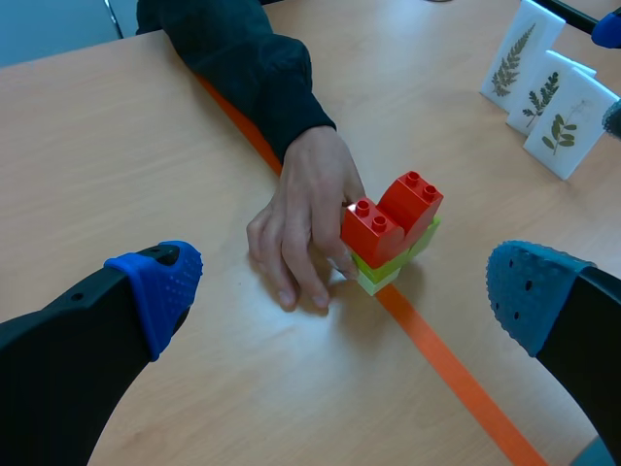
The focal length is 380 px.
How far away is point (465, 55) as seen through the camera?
0.511 metres

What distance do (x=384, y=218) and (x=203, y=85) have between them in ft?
1.038

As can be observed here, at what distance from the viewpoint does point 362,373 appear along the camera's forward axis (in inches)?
10.86

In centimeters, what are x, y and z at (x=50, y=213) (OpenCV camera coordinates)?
(-23.8, -1.8, 34.9)

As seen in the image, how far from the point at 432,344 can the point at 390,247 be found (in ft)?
0.280

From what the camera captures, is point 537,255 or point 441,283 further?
point 441,283

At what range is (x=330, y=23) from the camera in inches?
21.57

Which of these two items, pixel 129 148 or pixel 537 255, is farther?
pixel 129 148

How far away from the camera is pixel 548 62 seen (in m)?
0.379

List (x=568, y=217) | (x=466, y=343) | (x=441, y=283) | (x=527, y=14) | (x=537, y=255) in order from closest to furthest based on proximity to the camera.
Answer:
(x=537, y=255), (x=466, y=343), (x=441, y=283), (x=568, y=217), (x=527, y=14)

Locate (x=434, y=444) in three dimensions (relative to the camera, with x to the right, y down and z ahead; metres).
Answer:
(0.083, 0.142, 0.250)

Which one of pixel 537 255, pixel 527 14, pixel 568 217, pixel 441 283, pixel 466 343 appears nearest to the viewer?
pixel 537 255

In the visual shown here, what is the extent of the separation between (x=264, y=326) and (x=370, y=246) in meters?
0.104

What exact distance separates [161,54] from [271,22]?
0.528ft

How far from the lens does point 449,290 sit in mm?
315

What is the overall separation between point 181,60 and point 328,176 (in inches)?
12.54

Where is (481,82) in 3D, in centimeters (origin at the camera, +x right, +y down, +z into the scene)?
(21.6, -19.1, 48.0)

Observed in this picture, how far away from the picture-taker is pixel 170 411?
0.258 m

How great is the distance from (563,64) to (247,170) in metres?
0.325

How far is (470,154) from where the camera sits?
0.406 metres

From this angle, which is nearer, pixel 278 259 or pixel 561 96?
pixel 278 259

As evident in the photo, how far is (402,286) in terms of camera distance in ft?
1.038

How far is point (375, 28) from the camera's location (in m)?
0.543
